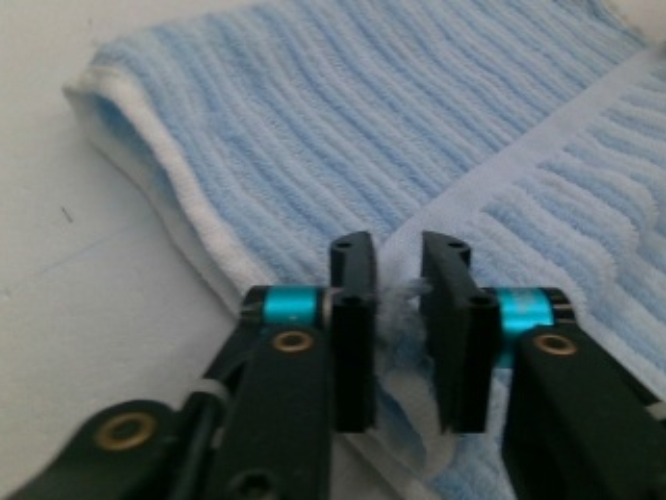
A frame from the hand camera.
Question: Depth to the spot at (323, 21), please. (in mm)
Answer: 176

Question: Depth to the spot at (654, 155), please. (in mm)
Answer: 174

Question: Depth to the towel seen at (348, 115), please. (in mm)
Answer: 154

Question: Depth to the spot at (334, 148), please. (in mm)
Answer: 140

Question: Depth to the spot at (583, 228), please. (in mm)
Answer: 139

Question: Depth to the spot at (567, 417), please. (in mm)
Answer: 53

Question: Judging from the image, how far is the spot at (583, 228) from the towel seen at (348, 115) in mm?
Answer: 85

